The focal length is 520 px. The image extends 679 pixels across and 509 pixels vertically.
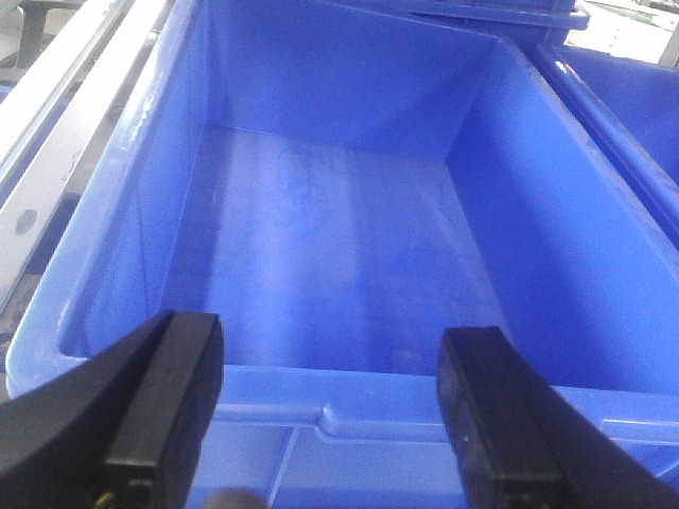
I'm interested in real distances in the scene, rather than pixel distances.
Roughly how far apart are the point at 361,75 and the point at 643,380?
0.421 m

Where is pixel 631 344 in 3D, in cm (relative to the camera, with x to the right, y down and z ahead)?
(20.1, 7.4, 35.3)

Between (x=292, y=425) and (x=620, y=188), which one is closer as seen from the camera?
(x=292, y=425)

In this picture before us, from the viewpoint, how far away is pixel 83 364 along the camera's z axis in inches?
3.52

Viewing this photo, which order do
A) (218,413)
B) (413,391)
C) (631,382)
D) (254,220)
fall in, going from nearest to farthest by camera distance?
(218,413) → (413,391) → (631,382) → (254,220)

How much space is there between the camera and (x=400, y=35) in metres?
0.586

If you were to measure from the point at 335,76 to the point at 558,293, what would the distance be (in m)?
0.343

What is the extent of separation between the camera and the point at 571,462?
0.245 ft

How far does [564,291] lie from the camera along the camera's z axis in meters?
0.424

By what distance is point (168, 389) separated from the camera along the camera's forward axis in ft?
0.305

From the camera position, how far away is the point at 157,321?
0.108 meters

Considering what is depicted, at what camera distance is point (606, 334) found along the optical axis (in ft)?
1.234

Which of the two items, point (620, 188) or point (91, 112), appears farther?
point (91, 112)

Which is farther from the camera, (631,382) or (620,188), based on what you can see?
(620,188)

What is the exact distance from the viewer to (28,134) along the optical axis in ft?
1.885

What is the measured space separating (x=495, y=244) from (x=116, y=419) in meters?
0.494

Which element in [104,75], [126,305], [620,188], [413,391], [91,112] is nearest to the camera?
[413,391]

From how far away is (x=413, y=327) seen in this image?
18.32 inches

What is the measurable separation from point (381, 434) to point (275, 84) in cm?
48.1

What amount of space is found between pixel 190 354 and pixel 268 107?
558mm

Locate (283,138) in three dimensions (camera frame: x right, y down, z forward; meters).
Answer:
(-0.055, -0.117, 0.652)

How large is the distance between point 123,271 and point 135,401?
21.3cm

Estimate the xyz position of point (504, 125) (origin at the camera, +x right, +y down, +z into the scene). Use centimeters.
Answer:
(18.5, -11.3, 55.6)
